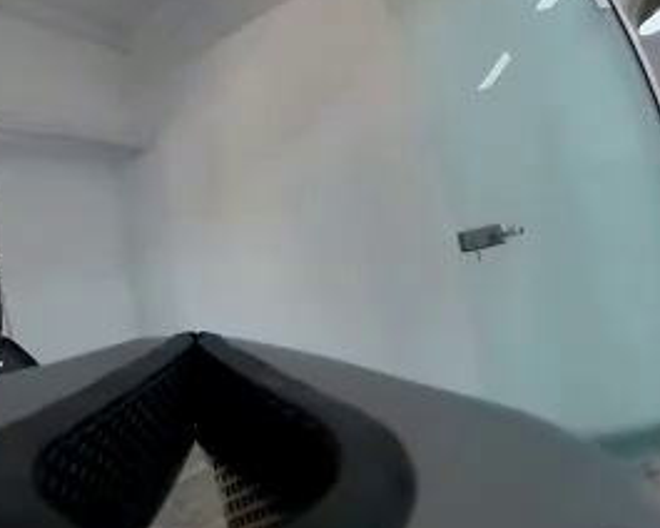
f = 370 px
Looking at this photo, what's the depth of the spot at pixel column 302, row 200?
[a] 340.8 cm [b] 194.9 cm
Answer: b
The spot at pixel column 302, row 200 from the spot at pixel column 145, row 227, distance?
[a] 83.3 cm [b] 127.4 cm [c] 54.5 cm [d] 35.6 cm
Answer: b
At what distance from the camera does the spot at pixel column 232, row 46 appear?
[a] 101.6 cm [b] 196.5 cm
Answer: b
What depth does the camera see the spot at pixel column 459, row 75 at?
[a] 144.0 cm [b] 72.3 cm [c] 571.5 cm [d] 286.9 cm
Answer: a
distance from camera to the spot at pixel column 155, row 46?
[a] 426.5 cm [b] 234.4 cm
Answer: b
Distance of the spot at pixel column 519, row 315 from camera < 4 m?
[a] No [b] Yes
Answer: b
